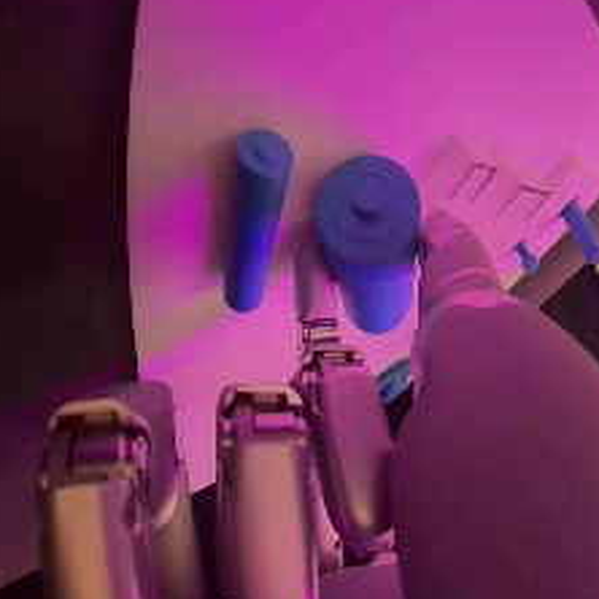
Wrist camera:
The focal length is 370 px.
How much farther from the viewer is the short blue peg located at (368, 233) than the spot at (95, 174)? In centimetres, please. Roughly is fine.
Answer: ~3cm
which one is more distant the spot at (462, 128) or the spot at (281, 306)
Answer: The spot at (281, 306)
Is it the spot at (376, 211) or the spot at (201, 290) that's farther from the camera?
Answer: The spot at (201, 290)
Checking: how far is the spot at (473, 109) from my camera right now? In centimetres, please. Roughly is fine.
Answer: ~12cm
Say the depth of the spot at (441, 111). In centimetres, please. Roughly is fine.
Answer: ~11cm
